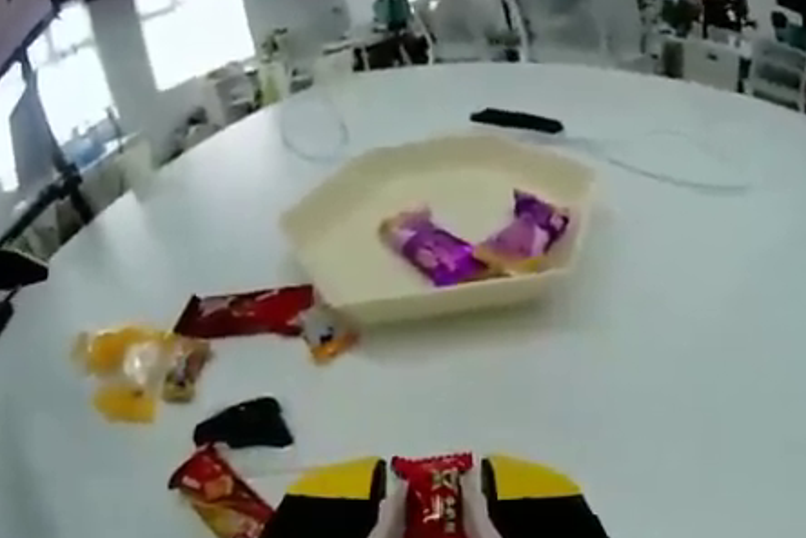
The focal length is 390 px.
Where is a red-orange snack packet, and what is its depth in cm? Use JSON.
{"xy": [434, 522], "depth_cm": 9.8}
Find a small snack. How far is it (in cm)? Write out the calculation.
Location: (442, 257)
Edges: (417, 270), (449, 232)
Apparent size = sqrt((449 - 417)**2 + (270 - 232)**2) = 50 px
Physical size ~ 2.8 cm
Depth = focal length * physical size / apparent size = 390 * 2.8 / 50 = 21.8 cm
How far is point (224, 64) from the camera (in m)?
3.826
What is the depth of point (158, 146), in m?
3.487
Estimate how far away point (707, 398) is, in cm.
13.8
